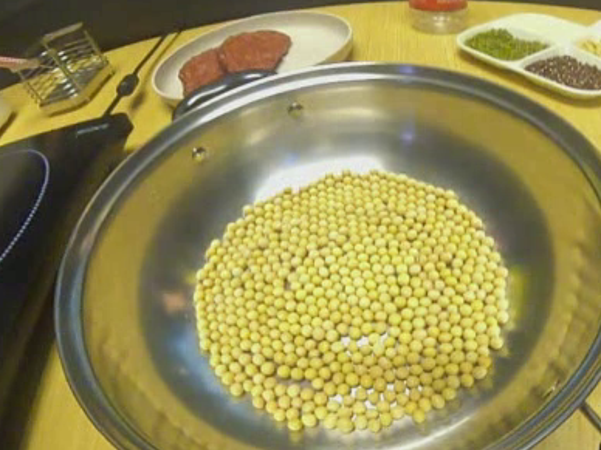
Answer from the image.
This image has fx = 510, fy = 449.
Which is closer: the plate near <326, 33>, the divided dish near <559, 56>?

divided dish

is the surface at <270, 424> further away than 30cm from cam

no

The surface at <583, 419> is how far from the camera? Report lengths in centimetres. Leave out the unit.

18.3

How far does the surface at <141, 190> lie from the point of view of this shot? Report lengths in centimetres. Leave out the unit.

28.6

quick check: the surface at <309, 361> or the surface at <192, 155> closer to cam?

surface at <309, 361>

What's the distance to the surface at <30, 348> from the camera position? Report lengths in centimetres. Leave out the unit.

29.8

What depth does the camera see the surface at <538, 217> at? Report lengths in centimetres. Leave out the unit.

23.5

